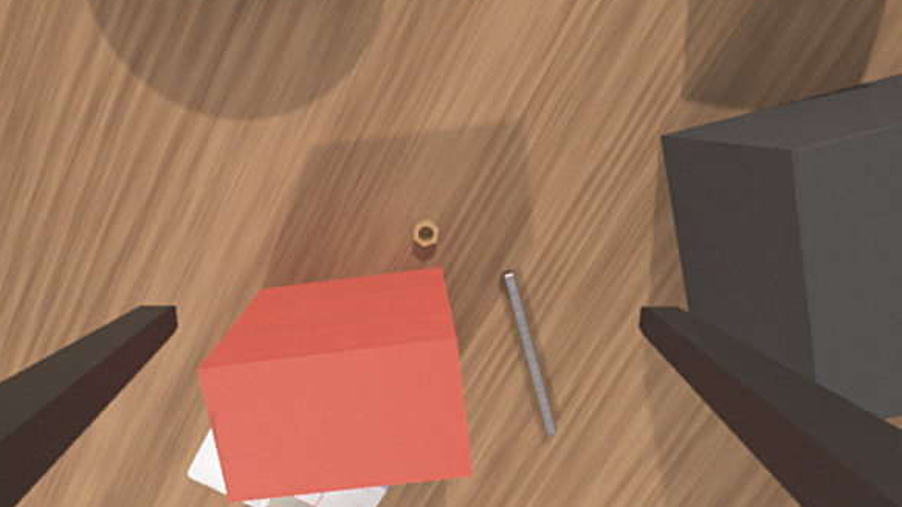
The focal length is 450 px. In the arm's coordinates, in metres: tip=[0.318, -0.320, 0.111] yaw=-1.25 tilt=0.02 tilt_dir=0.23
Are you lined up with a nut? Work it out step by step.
Nut: at (425, 239)
Where the gripper would land: (407, 223)
Gap right in the picture ~ 0.008 m
Gap up in the picture ~ -0.006 m
Picture right, in the arm's axes = (cos(yaw), sin(yaw)) = (cos(-1.25), sin(-1.25)) = (0.315, -0.949)
Picture up, in the arm's axes = (-sin(yaw), cos(yaw)) = (0.949, 0.315)
Move = gap right * picture right + gap up * picture up = 0.008 * (0.315, -0.949) + (-0.006) * (0.949, 0.315) = (-0.003, -0.009) m
New position = tip + move = (0.318, -0.320) + (-0.003, -0.009) = (0.315, -0.329) m
Distance to move = sqrt((-0.003)**2 + (-0.009)**2) = 0.009 m
Lined up (within 0.02 m)? 0.009 < 0.02, so yes
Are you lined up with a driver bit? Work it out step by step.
Driver bit: at (529, 351)
Where the gripper would land: (407, 223)
Gap right in the picture ~ 0.053 m
Gap up in the picture ~ -0.054 m
Picture right, in the arm's axes = (cos(yaw), sin(yaw)) = (cos(-1.25), sin(-1.25)) = (0.315, -0.949)
Picture up, in the arm's axes = (-sin(yaw), cos(yaw)) = (0.949, 0.315)
Move = gap right * picture right + gap up * picture up = 0.053 * (0.315, -0.949) + (-0.054) * (0.949, 0.315) = (-0.035, -0.067) m
New position = tip + move = (0.318, -0.320) + (-0.035, -0.067) = (0.283, -0.387) m
Distance to move = sqrt((-0.035)**2 + (-0.067)**2) = 0.076 m
Lined up (within 0.02 m)? 0.076 >= 0.02, so no
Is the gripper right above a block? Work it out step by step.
Block: at (338, 388)
Where the gripper would land: (407, 223)
Gap right in the picture ~ -0.021 m
Gap up in the picture ~ -0.035 m
Picture right, in the arm's axes = (cos(yaw), sin(yaw)) = (cos(-1.25), sin(-1.25)) = (0.315, -0.949)
Picture up, in the arm's axes = (-sin(yaw), cos(yaw)) = (0.949, 0.315)
Move = gap right * picture right + gap up * picture up = -0.021 * (0.315, -0.949) + (-0.035) * (0.949, 0.315) = (-0.040, 0.009) m
New position = tip + move = (0.318, -0.320) + (-0.040, 0.009) = (0.278, -0.311) m
Distance to move = sqrt((-0.040)**2 + 0.009**2) = 0.041 m
Lined up (within 0.02 m)? 0.041 >= 0.02, so no
